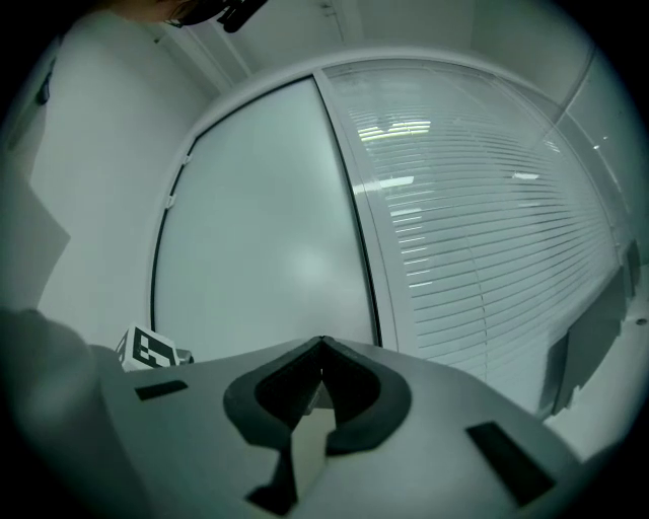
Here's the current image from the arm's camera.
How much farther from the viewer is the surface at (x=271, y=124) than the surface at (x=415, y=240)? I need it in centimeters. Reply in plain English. In this image, the surface at (x=271, y=124) is behind the surface at (x=415, y=240) by roughly 22.6 cm.
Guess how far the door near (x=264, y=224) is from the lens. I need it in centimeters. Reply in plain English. Looking through the camera, the door near (x=264, y=224) is about 36.4 cm away.
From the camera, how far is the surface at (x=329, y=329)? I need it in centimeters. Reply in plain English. In camera coordinates, the surface at (x=329, y=329) has a depth of 27.5 cm.
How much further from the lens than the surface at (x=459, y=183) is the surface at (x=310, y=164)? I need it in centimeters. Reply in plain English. The surface at (x=310, y=164) sits deeper in the scene than the surface at (x=459, y=183), by 11.8 cm.
